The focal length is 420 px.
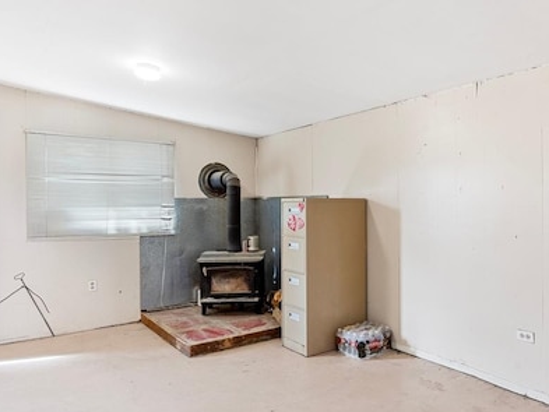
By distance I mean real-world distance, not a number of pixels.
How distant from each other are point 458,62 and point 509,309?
1.71 meters

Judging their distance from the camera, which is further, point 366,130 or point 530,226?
point 366,130

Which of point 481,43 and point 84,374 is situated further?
point 84,374

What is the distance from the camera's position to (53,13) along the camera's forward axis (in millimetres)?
2652

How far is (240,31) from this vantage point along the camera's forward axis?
8.44 ft

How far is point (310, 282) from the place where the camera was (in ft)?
12.0

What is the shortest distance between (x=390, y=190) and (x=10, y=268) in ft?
12.4

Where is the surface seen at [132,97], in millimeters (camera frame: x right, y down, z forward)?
(-1371, -1073, 4333)

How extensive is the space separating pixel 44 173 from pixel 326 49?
3333 millimetres

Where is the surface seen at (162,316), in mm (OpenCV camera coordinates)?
(-1198, 1216, 4787)

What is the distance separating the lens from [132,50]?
3.08m

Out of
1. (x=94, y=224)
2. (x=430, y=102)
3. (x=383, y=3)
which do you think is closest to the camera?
(x=383, y=3)

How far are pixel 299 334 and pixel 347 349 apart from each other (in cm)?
44

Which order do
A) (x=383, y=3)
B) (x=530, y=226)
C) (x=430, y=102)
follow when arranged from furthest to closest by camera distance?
(x=430, y=102) > (x=530, y=226) > (x=383, y=3)

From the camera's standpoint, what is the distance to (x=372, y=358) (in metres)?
3.45

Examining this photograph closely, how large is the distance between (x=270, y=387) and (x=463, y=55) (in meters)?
2.61

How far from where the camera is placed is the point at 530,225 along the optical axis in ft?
8.47

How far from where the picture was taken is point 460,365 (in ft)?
10.0

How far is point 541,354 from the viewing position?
2.52 metres

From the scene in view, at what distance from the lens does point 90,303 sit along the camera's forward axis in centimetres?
479

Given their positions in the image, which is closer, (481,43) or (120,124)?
(481,43)

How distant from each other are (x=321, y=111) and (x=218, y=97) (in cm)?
99

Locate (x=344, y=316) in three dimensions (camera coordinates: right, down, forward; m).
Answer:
(0.66, 1.03, 3.82)
